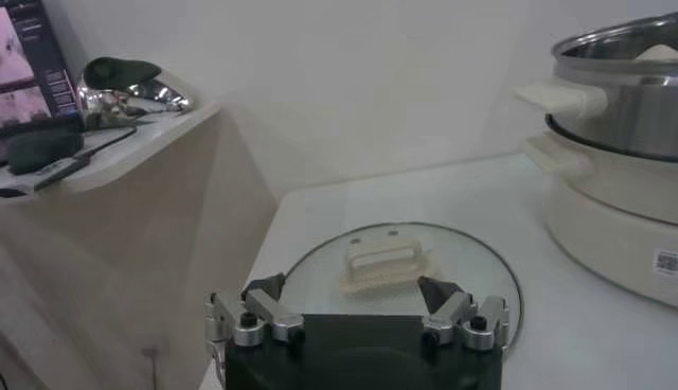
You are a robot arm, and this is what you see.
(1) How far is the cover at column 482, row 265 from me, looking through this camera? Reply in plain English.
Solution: 40.8 cm from the camera.
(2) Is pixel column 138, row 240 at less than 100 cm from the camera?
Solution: yes
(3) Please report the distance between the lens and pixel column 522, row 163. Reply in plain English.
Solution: Depth: 60.2 cm.
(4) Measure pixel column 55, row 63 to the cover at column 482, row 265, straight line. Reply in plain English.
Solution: I get 75.3 cm.
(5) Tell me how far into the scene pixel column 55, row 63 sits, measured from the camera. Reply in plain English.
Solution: Roughly 59.6 cm.
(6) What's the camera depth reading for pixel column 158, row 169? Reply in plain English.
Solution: Roughly 70.9 cm from the viewpoint.
